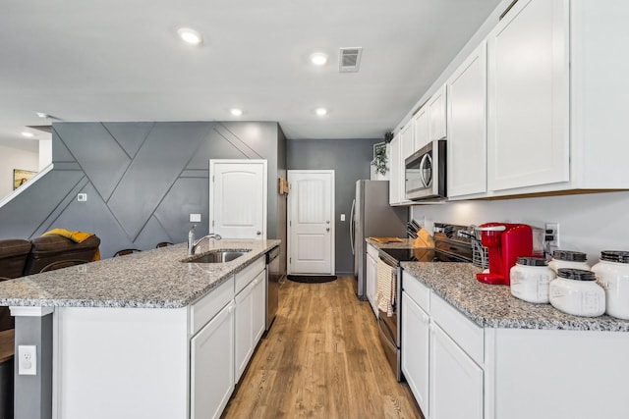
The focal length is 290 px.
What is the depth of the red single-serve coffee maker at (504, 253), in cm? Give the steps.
Edge pixels: (504, 222), (504, 285)
Actual size ≈ 31.5 cm
Size in the image = 285 - 222 = 63 px
Distance from the camera = focal length · actual size / size in the image = 290 · 31.5 / 63 = 145.0 cm
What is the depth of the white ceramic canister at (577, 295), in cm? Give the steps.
Edge pixels: (548, 292), (605, 292)
Actual size ≈ 19.8 cm
Size in the image = 605 - 548 = 57 px
Distance from the camera = focal length · actual size / size in the image = 290 · 19.8 / 57 = 100.7 cm
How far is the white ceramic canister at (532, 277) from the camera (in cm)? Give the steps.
Edge pixels: (533, 256), (533, 303)
Actual size ≈ 18.9 cm
Size in the image = 303 - 256 = 47 px
Distance from the camera = focal length · actual size / size in the image = 290 · 18.9 / 47 = 116.6 cm
